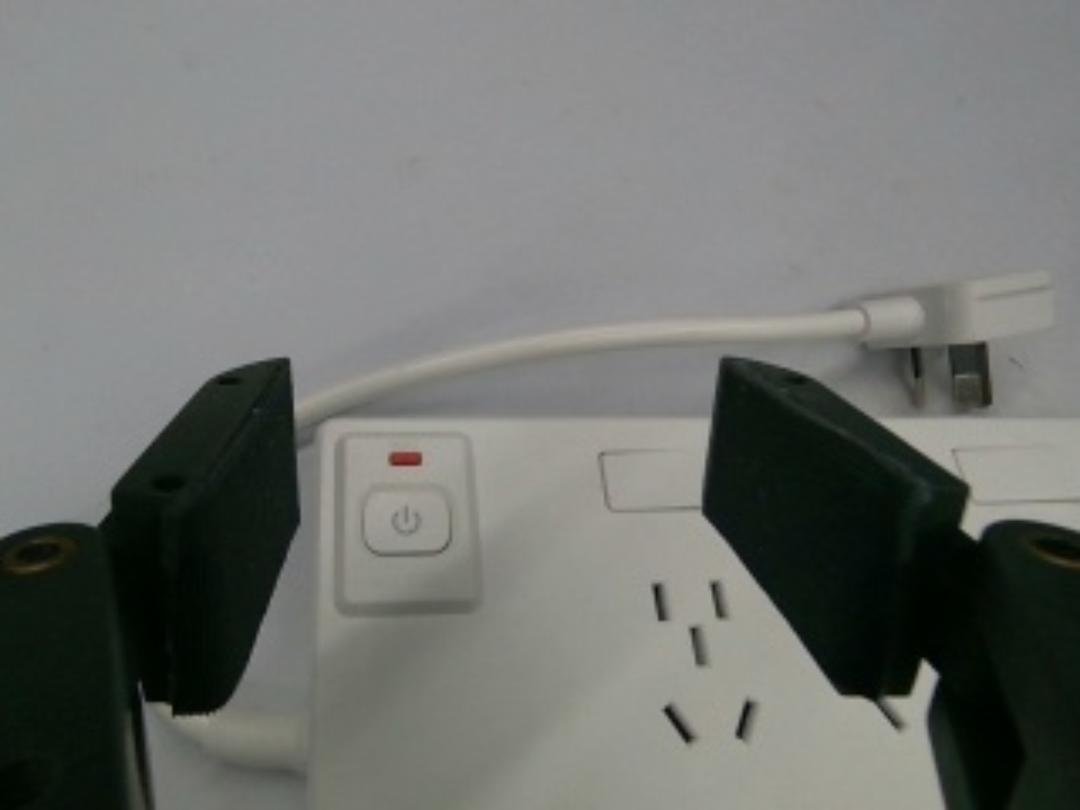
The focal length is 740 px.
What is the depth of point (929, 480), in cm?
7.4
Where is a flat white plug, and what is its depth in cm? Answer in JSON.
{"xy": [960, 322], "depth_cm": 18.4}
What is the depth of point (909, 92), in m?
0.28
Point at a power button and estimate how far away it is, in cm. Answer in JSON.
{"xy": [406, 521], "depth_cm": 14.8}
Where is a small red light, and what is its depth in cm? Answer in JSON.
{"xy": [406, 457], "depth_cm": 15.3}
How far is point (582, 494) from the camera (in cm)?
15.7
